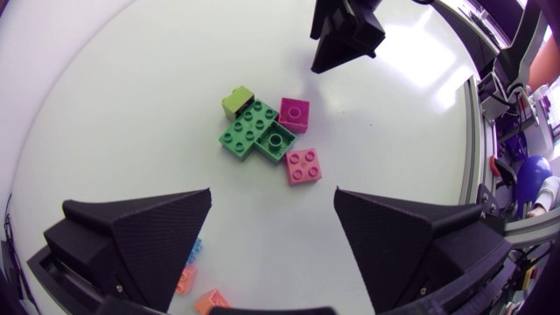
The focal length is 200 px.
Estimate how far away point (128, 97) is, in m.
0.241
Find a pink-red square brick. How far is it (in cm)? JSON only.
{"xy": [302, 160], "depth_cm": 19.4}
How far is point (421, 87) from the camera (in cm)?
26.1
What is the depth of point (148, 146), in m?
0.215
